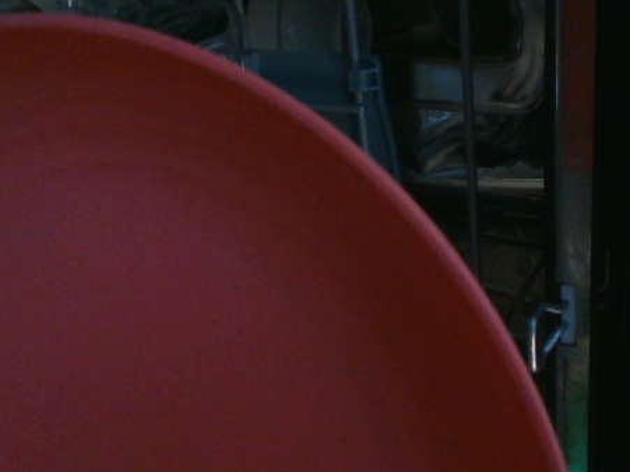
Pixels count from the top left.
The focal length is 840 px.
- Estimate depth: the spot at (574, 97). Give it in cm.
- 28.9 cm
- Distance from the spot at (574, 97) to the spot at (549, 129), in cm?
- 1.9 cm
- The spot at (574, 354) is less than 80 cm from camera, true? Reply YES or NO.
- YES
- How far does the spot at (563, 238) lie from the point of view of this shot, in cm?
- 31.8 cm
- The spot at (574, 354) and the spot at (583, 423): distance, in cm?
- 3.1 cm
